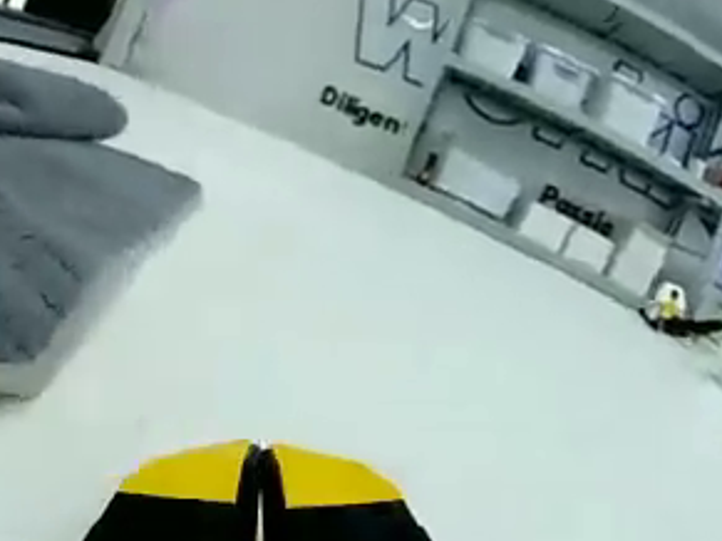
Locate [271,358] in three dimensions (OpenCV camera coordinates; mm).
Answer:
(-34, 35, 203)

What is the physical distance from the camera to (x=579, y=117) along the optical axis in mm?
1946

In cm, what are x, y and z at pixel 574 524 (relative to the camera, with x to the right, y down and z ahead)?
(8.7, 9.8, 17.5)

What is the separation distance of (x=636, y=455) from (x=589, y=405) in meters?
0.054

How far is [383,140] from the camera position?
105.11 inches

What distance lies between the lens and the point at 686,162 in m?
2.436

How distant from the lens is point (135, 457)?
0.389ft

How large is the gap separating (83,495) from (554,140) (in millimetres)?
2744

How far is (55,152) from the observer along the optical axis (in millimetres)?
288

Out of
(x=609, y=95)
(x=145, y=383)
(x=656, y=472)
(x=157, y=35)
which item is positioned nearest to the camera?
(x=145, y=383)

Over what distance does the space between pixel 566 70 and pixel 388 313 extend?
211.7cm

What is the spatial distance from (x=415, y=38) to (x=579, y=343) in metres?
2.438

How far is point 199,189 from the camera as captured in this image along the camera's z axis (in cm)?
38.3

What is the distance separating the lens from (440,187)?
2.360 metres

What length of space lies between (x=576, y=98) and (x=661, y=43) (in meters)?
0.568

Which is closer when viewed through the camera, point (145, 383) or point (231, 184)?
point (145, 383)

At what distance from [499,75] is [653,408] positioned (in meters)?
1.885

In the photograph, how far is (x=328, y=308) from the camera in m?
0.280

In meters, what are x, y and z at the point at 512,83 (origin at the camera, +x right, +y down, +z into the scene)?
(0.645, -0.734, 1.998)

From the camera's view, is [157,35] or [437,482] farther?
[157,35]

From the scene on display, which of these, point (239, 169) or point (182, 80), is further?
point (182, 80)

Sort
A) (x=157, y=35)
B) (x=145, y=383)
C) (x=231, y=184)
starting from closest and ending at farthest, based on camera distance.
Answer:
(x=145, y=383)
(x=231, y=184)
(x=157, y=35)

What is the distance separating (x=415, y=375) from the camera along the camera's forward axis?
0.819 ft
